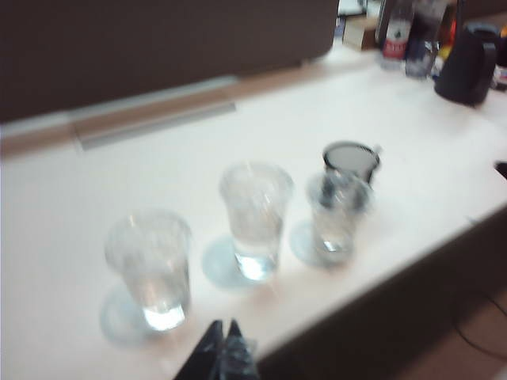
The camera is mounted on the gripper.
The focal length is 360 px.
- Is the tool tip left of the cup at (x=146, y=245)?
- No.
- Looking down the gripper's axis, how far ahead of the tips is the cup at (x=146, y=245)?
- About 26.3 centimeters, forward only.
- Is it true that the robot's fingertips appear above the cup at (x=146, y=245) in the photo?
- No.
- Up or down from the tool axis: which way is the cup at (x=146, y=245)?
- It's down in the gripper's frame.
